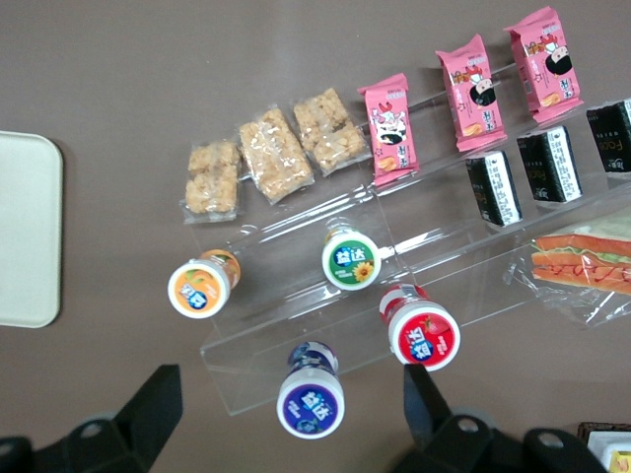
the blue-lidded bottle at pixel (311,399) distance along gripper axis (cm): 14.0
